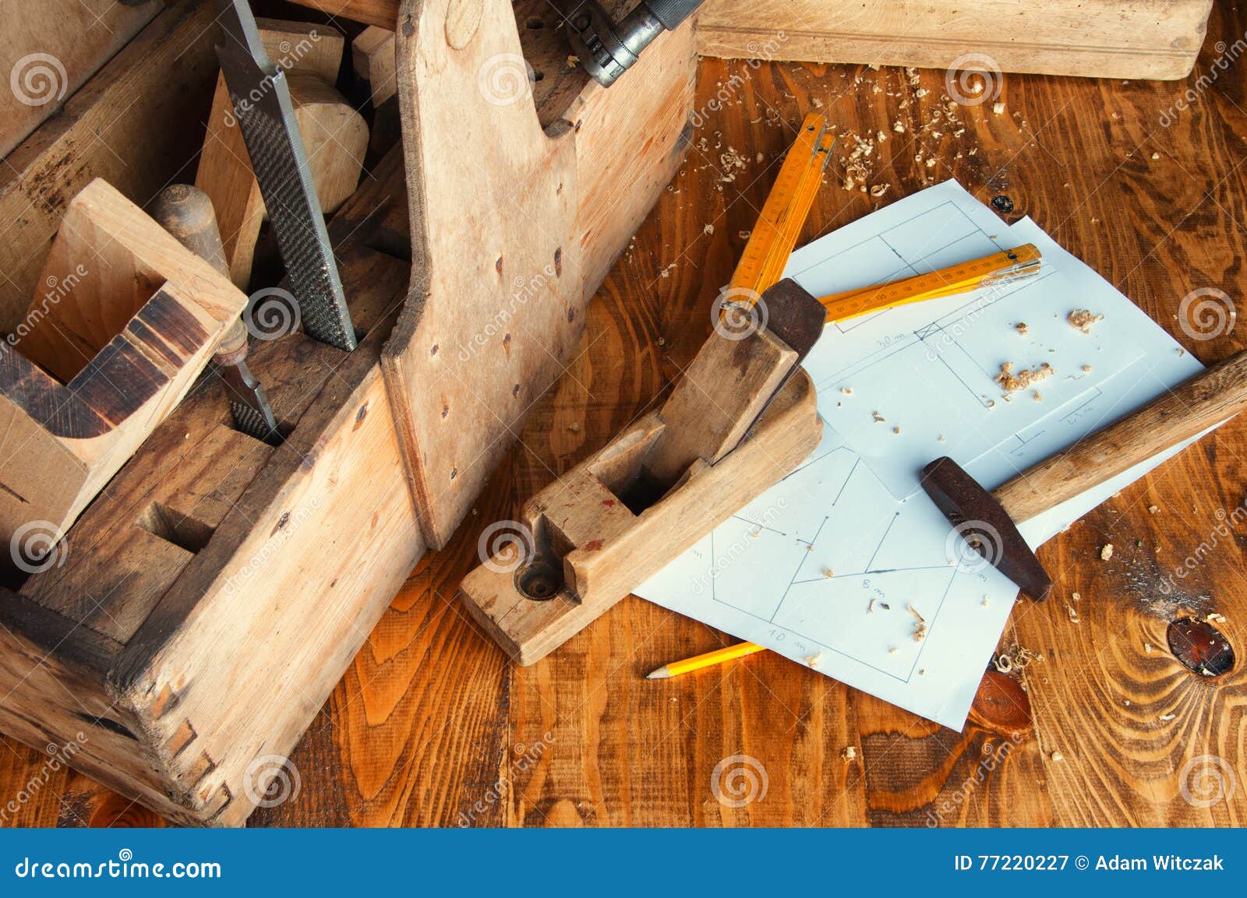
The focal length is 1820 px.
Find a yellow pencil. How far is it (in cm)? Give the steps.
Position in the image: (704, 660)
Opposite edges: (645, 677), (764, 646)
Size in the image = √((764 − 645)² + (677 − 646)²) = 123 px
Actual size ≈ 7.3 cm
Distance = focal length × actual size / size in the image = 1820 × 7.3 / 123 = 108.0 cm
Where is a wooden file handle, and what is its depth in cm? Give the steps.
Position in the image: (201, 242)
Opposite edges: (176, 184), (242, 357)
Size in the image = √((242 − 176)² + (357 − 184)²) = 185 px
Actual size ≈ 9.1 cm
Distance = focal length × actual size / size in the image = 1820 × 9.1 / 185 = 89.5 cm
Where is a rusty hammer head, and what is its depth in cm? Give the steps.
Position in the image: (984, 525)
Opposite edges: (930, 463), (1047, 596)
Size in the image = √((1047 − 930)² + (596 − 463)²) = 177 px
Actual size ≈ 10.8 cm
Distance = focal length × actual size / size in the image = 1820 × 10.8 / 177 = 111.1 cm
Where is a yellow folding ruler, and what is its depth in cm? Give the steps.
Position in the image: (793, 220)
Opposite edges: (758, 216), (1035, 273)
Size in the image = √((1035 − 758)² + (273 − 216)²) = 283 px
Actual size ≈ 19.1 cm
Distance = focal length × actual size / size in the image = 1820 × 19.1 / 283 = 122.8 cm
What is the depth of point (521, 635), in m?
1.049
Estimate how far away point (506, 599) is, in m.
1.060
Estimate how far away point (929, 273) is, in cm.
123.7
